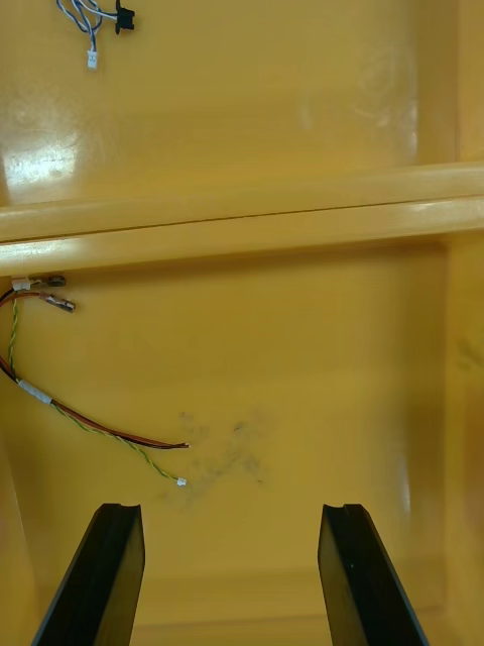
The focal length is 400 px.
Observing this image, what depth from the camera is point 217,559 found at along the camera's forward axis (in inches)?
11.14

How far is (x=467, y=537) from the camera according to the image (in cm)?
25.4

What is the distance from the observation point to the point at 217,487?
273mm

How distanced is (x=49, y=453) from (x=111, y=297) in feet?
0.386

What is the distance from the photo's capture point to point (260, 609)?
0.952 feet

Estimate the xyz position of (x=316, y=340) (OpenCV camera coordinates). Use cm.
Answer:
(5.3, 1.1, 25.3)

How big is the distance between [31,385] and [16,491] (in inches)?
3.15

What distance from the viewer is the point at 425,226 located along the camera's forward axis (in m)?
0.179

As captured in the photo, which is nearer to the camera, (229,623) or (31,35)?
(31,35)

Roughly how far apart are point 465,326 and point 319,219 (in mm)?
123

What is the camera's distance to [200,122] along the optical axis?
23.0 centimetres

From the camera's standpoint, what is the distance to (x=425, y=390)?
10.18 inches

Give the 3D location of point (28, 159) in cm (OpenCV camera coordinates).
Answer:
(-12.2, -9.7, 23.5)

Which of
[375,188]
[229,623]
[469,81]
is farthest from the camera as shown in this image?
[229,623]

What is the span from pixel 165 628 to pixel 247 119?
0.355 metres

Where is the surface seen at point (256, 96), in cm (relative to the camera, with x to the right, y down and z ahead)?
(1.3, -13.0, 22.7)

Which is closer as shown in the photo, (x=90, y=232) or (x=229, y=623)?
(x=90, y=232)

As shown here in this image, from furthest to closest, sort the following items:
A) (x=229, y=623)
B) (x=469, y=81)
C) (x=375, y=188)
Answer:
(x=229, y=623)
(x=469, y=81)
(x=375, y=188)

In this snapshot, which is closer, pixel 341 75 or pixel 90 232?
pixel 90 232

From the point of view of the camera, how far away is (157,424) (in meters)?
0.265

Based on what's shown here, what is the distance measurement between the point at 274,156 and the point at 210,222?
0.272 ft

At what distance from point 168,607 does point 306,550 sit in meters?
0.111

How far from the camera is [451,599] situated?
0.922ft
